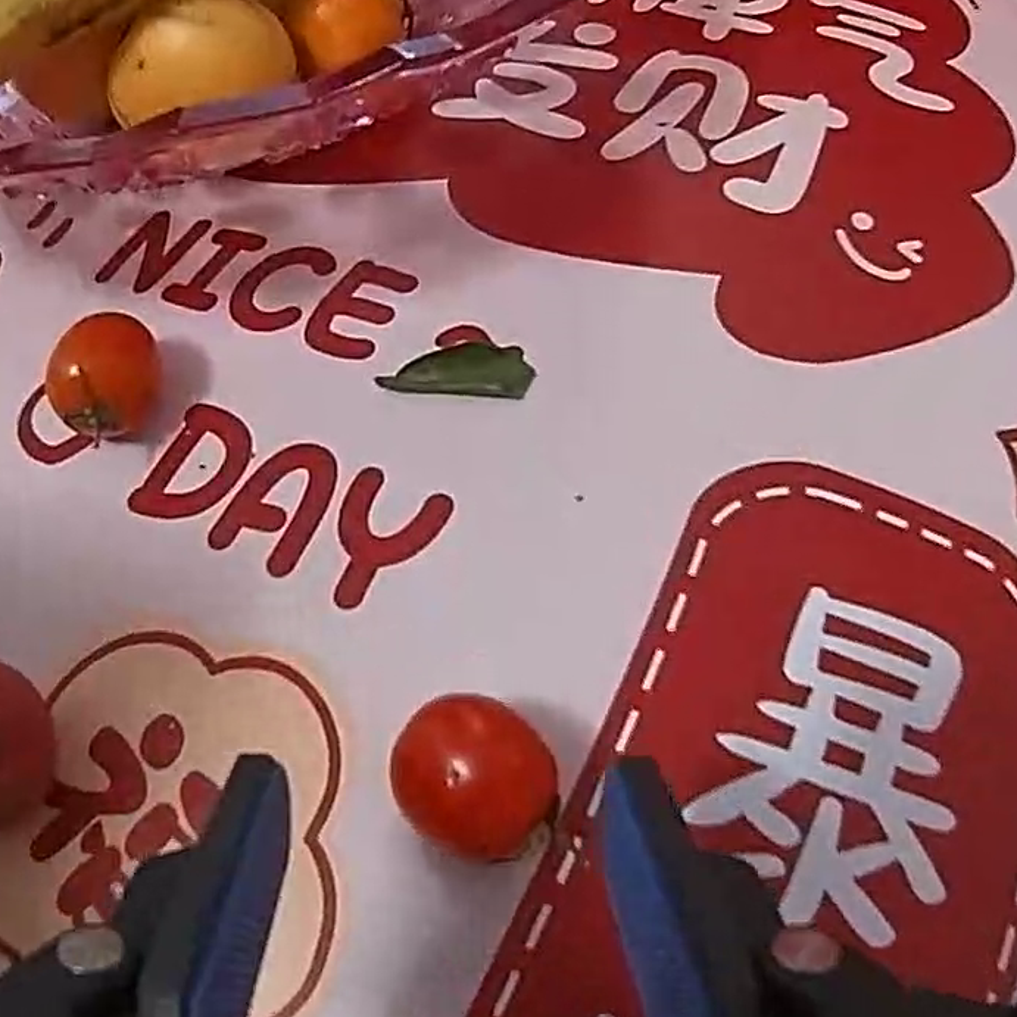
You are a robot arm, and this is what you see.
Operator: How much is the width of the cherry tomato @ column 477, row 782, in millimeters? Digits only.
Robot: 28
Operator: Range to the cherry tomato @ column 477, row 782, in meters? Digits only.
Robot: 0.141
